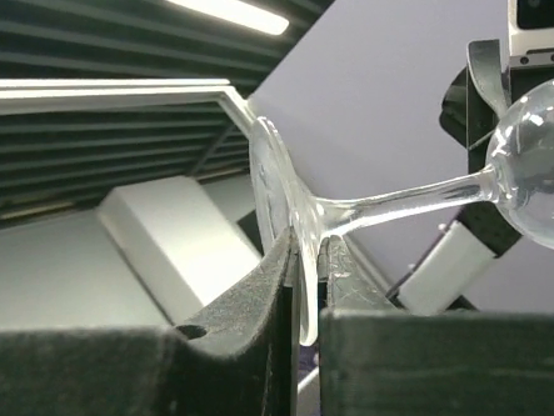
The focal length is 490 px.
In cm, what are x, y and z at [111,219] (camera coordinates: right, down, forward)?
(-112.0, 7.2, 353.4)

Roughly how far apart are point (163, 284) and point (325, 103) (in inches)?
103.83

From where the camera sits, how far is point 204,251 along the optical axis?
3.405 m

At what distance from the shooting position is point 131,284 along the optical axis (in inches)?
130.13

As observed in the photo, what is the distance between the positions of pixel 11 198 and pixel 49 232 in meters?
0.308

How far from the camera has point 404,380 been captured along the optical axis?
31mm

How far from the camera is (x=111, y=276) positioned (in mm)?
3292

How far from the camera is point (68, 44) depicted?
2.642 metres

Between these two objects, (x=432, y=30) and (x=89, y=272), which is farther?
(x=89, y=272)

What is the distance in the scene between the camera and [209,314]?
0.281ft

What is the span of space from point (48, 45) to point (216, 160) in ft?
5.717

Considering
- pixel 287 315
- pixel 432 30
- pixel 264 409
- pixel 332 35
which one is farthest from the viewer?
pixel 332 35

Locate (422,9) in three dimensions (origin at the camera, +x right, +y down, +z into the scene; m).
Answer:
(0.239, -0.329, 0.773)

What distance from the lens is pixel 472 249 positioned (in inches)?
18.95

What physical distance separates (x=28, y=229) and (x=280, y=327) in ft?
11.843

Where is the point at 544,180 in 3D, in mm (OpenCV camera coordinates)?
(90, -9, 155)

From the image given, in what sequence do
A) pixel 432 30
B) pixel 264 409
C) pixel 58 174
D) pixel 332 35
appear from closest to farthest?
pixel 264 409
pixel 432 30
pixel 332 35
pixel 58 174

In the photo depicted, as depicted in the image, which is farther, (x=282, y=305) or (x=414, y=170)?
(x=414, y=170)

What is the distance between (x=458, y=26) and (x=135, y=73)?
106.24 inches

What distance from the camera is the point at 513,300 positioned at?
0.781m

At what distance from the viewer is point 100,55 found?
2.814m

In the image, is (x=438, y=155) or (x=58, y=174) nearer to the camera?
(x=438, y=155)

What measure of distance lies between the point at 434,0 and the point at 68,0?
2.127 meters
